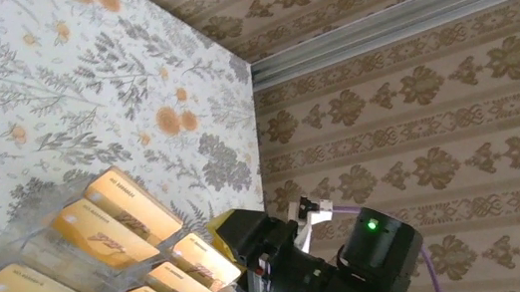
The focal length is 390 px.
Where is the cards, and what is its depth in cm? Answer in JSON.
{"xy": [108, 243], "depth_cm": 33.4}
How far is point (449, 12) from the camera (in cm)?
61.3
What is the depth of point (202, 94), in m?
0.599
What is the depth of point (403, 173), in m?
0.635
